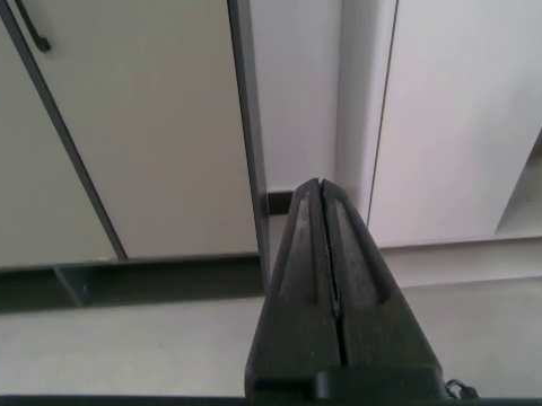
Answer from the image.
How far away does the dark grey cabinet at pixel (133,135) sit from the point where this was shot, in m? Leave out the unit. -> 0.565
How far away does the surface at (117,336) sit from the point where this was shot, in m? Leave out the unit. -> 0.784
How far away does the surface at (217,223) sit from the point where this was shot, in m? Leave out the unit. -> 0.686
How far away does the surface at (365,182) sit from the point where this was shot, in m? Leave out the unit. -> 0.642
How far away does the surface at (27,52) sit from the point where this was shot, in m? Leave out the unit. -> 0.484
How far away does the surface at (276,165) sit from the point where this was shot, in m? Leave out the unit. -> 0.963
